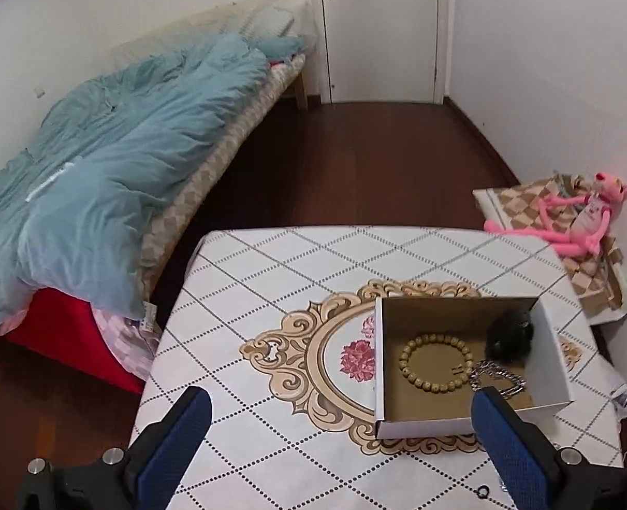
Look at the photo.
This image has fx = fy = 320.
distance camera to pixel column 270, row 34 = 1.74 metres
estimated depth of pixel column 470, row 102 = 1.68 metres
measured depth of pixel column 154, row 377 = 0.33 metres
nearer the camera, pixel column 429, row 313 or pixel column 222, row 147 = pixel column 429, row 313
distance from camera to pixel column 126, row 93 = 1.47 metres
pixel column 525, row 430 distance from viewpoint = 0.07 metres
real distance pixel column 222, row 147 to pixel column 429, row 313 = 0.72 metres
